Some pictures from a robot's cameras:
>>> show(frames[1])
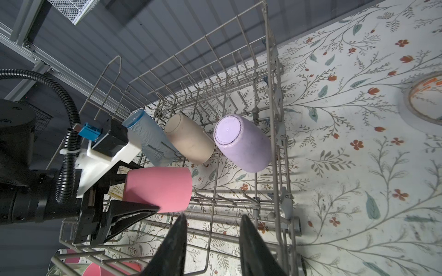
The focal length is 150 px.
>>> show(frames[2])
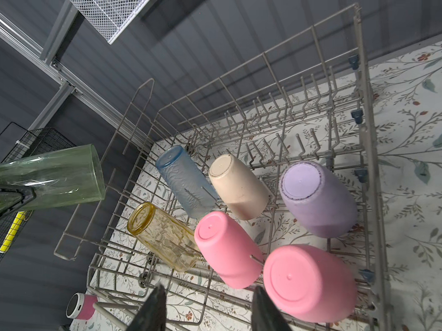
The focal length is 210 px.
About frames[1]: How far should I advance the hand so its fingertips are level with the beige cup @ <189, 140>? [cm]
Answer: 21.9
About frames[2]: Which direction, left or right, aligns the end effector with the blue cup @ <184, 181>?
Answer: left
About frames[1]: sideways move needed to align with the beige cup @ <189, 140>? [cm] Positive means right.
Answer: -4.6
